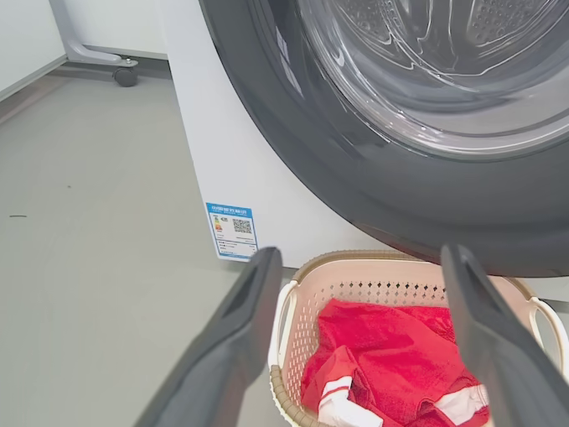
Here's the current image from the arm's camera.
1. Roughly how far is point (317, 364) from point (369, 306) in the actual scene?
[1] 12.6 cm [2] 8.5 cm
[2]
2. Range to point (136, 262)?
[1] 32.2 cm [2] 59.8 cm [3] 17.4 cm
[2]
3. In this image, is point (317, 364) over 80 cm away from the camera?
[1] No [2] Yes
[1]
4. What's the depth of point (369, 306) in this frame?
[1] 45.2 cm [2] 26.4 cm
[1]
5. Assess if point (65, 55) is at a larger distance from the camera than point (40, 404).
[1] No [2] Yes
[2]
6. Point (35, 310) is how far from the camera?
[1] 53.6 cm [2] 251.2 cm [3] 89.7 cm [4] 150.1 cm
[1]
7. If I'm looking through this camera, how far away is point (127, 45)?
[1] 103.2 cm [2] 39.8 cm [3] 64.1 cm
[1]
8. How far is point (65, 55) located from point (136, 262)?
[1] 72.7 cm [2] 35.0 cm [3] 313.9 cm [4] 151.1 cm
[1]
